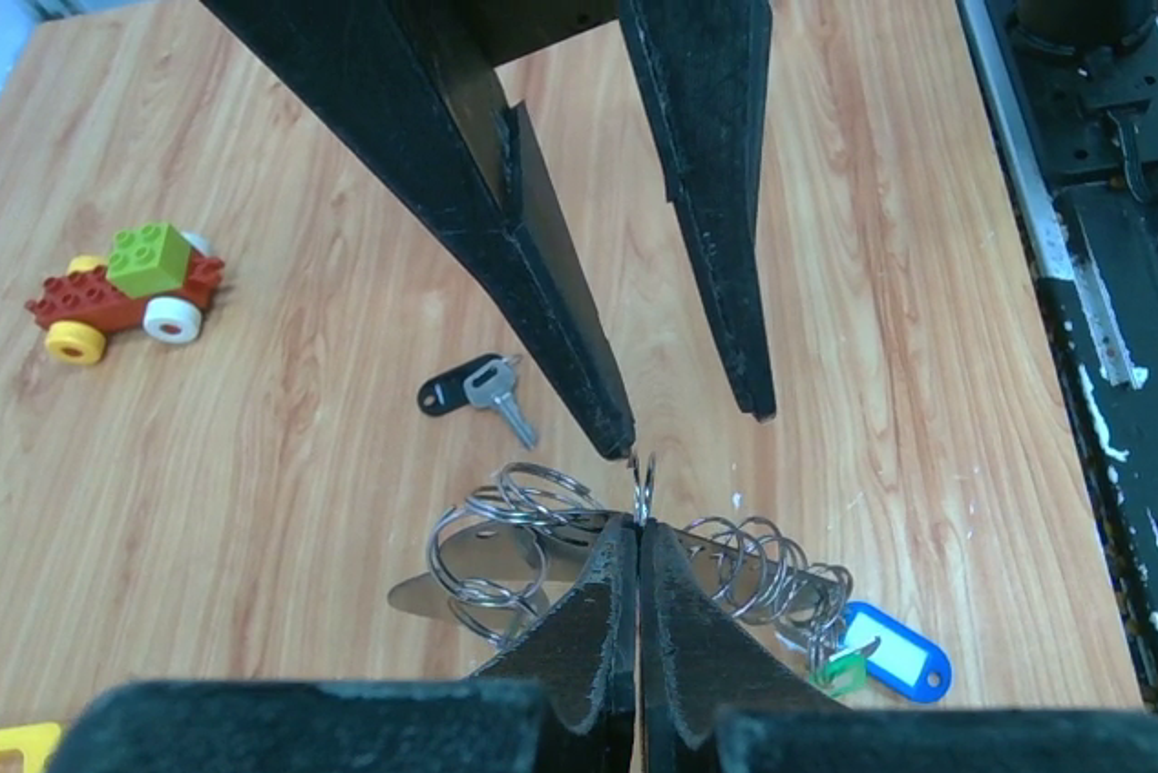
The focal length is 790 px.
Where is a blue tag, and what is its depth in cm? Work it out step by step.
Location: (910, 666)
Edge pixels: (878, 678), (909, 628)
Size in the image = √((909 − 878)² + (678 − 628)²) = 59 px
Actual size ≈ 2.1 cm
Distance = focal length × actual size / size in the image = 790 × 2.1 / 59 = 28.1 cm
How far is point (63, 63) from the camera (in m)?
0.624
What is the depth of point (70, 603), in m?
0.387
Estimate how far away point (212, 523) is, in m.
0.390
